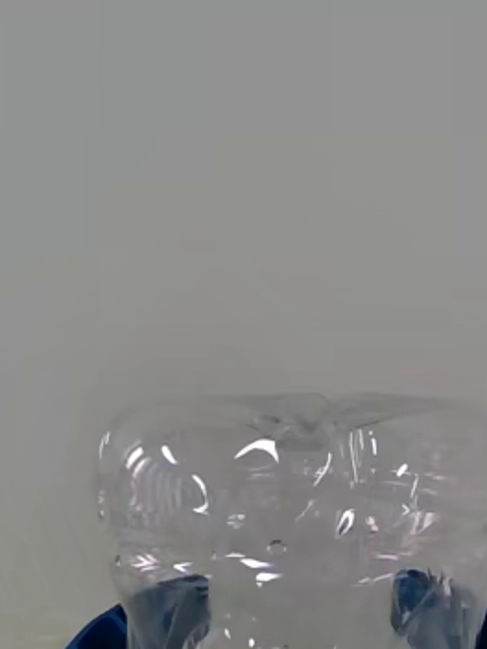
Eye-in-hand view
does the surface at <425, 17> exceed 700 millimetres in distance from the camera
no
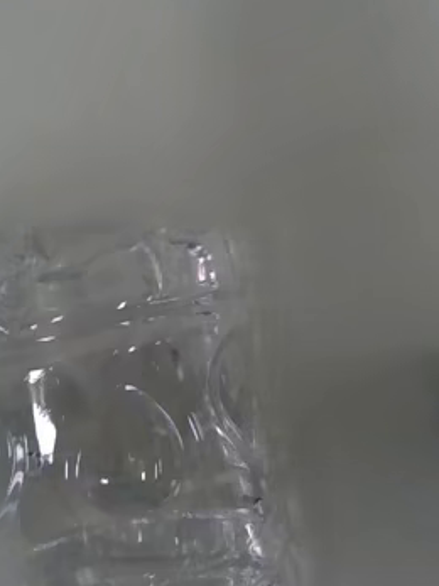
does the surface at <222, 29> exceed 88 millimetres in distance from the camera
yes
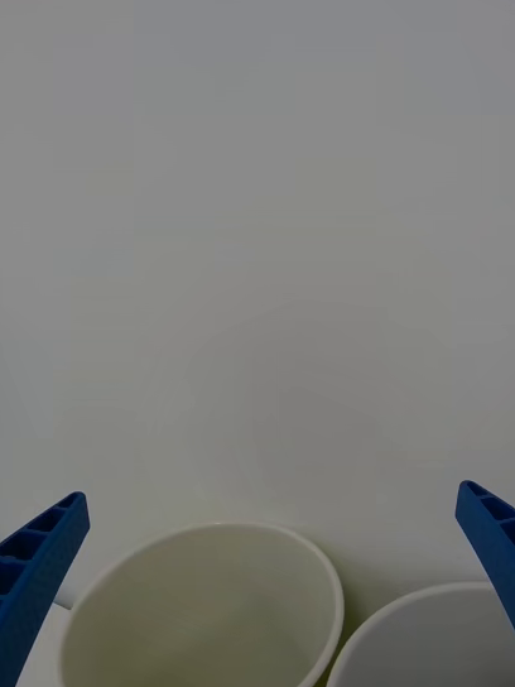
does the surface at <511, 363> exceed 200 millimetres in distance from the camera
yes
